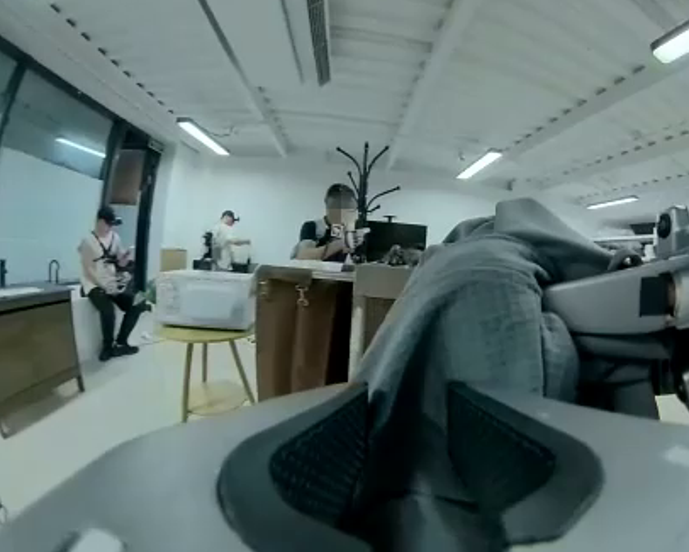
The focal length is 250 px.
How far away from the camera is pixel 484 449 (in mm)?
67

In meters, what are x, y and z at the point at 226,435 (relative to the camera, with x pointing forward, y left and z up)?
(0.061, 0.032, -0.041)

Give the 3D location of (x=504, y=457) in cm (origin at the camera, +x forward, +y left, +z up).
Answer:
(5.7, -4.3, -5.5)

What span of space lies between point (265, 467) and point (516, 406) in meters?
0.07

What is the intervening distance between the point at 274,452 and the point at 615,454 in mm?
77

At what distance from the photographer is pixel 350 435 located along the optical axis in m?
0.09

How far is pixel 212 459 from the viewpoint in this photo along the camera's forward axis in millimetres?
52

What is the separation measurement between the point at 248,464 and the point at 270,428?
0.046 feet

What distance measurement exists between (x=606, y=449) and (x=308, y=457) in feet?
0.25

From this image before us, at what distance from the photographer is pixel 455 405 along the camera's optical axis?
85mm

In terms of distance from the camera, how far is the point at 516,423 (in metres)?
0.05

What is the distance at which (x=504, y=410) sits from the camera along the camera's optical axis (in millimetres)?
61

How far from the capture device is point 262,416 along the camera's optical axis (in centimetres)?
7.1

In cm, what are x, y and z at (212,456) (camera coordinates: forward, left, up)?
(5.3, 3.2, -4.1)

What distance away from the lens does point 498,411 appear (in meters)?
0.06

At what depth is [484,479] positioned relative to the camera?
6.7 cm

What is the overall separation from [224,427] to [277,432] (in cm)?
1.5
